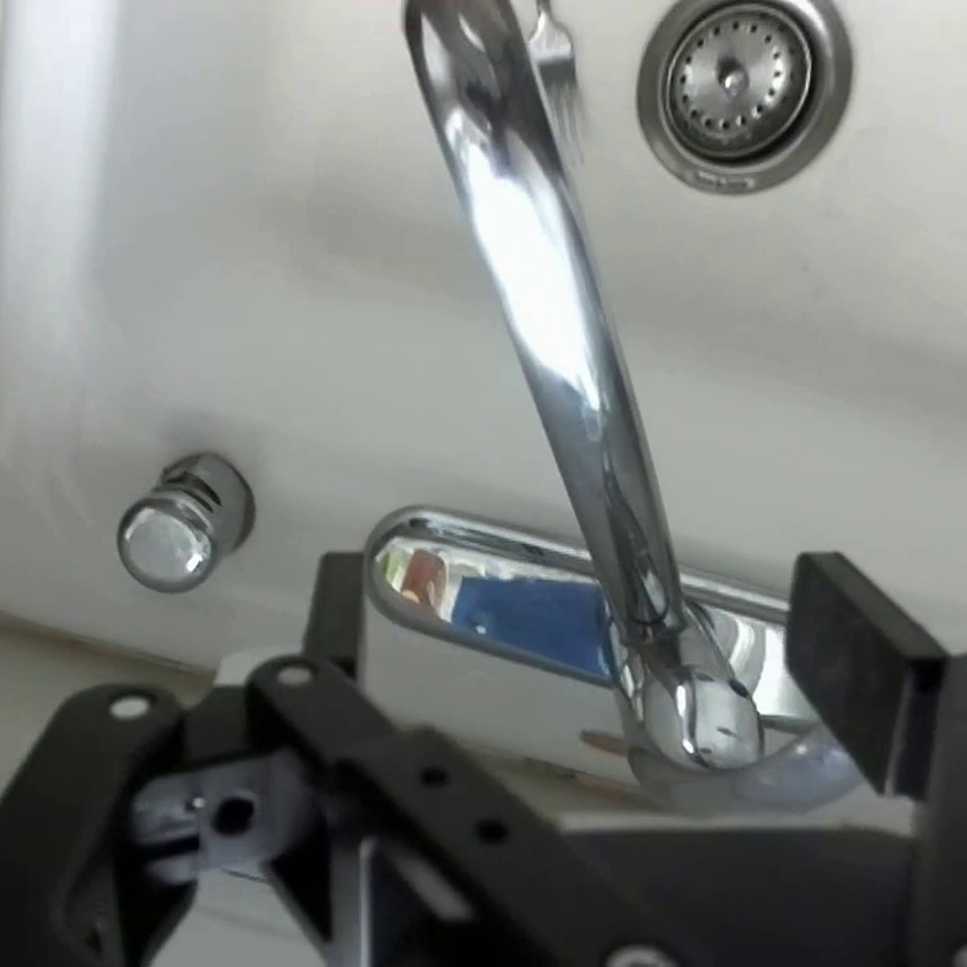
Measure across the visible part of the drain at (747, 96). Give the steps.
Physical size ≈ 11.1 cm
Endpoints: (638, 96), (845, 96)
Size in the image = 845 − 638 = 207 px
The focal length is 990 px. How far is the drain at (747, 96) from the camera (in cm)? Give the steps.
Depth = focal length × physical size ÷ size in the image = 990 × 11.1 ÷ 207 = 53.1 cm
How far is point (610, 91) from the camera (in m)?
0.55
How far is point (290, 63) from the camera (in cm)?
39.3
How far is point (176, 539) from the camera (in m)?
0.38
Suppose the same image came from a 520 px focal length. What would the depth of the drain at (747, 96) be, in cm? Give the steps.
Depth = focal length × physical size ÷ size in the image = 520 × 11.1 ÷ 207 = 27.9 cm
